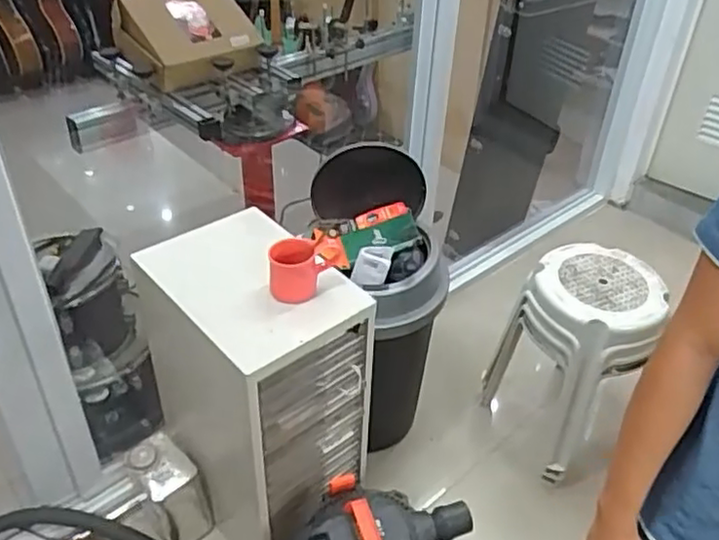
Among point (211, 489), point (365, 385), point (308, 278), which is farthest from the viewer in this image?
point (211, 489)

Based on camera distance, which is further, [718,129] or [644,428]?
[718,129]

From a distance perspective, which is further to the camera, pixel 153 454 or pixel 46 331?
pixel 153 454

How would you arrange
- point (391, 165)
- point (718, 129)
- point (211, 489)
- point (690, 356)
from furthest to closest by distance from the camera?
1. point (718, 129)
2. point (211, 489)
3. point (391, 165)
4. point (690, 356)

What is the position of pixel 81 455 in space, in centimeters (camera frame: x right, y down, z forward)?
(-62.8, 41.8, 157.6)

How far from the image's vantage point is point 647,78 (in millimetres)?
2446

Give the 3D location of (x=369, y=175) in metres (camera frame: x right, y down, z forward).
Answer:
(0.025, -0.222, 1.541)

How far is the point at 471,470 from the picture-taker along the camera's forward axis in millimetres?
1829

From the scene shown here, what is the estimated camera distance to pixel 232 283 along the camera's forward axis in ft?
4.11

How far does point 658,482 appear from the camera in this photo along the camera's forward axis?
82.2 cm

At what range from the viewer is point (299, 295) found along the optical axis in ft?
4.02

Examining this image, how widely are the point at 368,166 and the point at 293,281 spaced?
415mm

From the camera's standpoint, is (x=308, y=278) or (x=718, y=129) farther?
(x=718, y=129)

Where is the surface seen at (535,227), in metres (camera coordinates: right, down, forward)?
(0.723, -0.176, 2.656)

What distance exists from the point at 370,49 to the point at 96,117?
0.84 meters

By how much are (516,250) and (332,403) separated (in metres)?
1.32

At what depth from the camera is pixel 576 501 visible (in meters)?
1.70

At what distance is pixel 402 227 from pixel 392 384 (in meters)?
0.43

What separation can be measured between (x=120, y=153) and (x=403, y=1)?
3.157ft

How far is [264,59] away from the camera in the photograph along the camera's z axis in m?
1.64

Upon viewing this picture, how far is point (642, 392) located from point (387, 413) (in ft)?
3.38

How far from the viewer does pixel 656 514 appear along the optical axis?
82.5 centimetres

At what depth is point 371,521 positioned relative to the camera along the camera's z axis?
1212 mm
